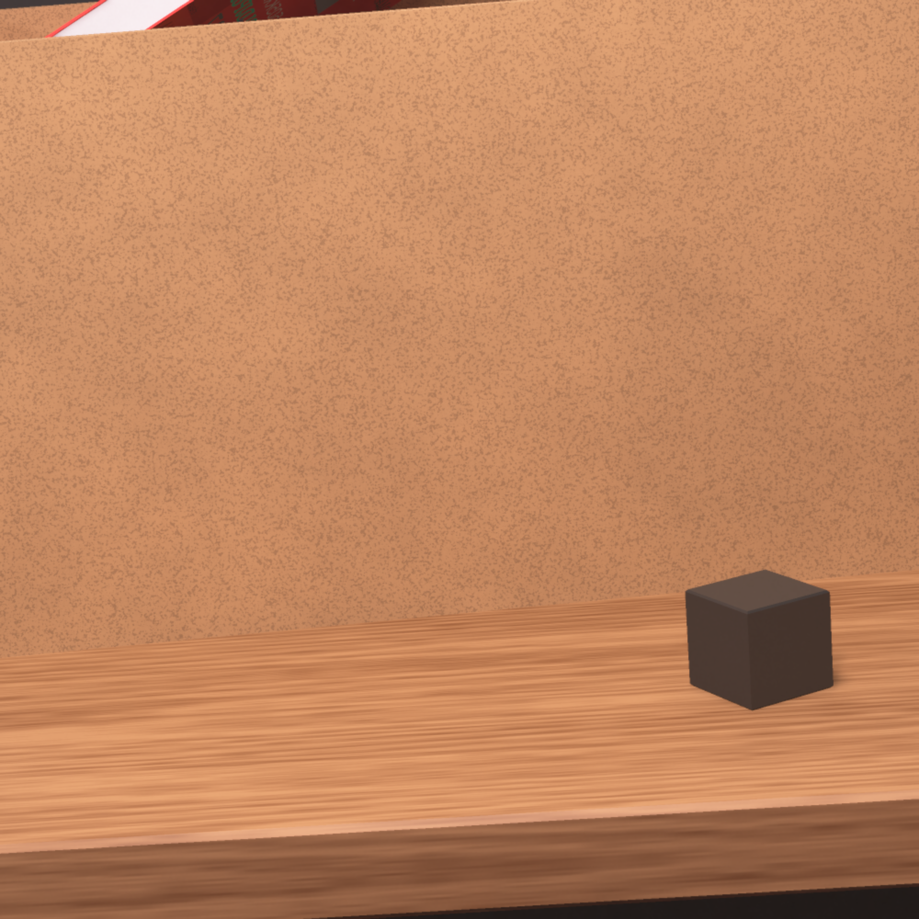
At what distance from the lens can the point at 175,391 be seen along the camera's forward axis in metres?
0.842

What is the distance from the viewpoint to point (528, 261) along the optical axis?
0.842 metres

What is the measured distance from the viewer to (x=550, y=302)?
84.6 cm

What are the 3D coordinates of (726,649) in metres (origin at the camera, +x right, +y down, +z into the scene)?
(0.085, 0.061, 0.753)

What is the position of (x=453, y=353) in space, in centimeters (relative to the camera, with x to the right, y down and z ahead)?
(-0.2, -3.8, 84.7)

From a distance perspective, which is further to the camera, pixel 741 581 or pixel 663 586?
pixel 663 586

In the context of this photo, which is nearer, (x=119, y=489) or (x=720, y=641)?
(x=720, y=641)

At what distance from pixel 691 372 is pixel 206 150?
0.630ft

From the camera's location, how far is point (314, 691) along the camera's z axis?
797mm

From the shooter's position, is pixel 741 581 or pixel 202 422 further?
pixel 202 422

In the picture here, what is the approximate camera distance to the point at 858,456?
869 millimetres

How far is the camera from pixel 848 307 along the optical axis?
85.6 centimetres

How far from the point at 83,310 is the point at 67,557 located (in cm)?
9.1

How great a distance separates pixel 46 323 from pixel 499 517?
0.178 m

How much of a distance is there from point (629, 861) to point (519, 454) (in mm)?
214

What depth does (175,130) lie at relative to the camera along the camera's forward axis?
0.820 meters

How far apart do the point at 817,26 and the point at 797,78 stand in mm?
19

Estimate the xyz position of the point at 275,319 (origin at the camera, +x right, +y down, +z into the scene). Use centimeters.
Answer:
(-6.6, -5.0, 83.9)

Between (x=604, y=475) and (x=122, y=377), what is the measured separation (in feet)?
0.585

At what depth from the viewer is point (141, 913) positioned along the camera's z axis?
689 millimetres

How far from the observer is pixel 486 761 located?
72.2 centimetres
